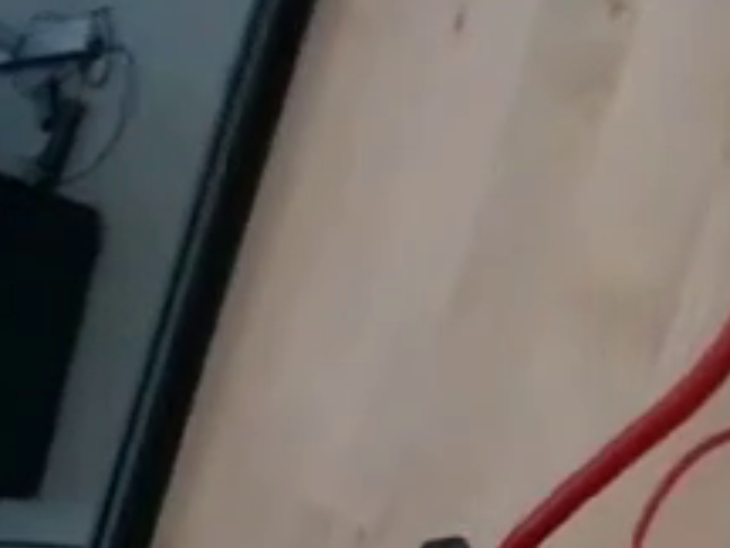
Measured from the camera, pixel <539, 8> is 38 cm away.
The distance between the lens and pixel <126, 123> is 231 cm.
The direct distance between pixel <126, 123> and pixel <319, 323> works out to 198 cm.
Pixel <626, 272> lies at roughly 32 cm from the camera.
Of pixel <319, 323> and pixel <11, 258>, the shallower in depth is pixel <319, 323>.
From the viewpoint of this photo, pixel <613, 265> is 32 cm away.
Pixel <441, 498> has a depth from the camera of 34 cm.
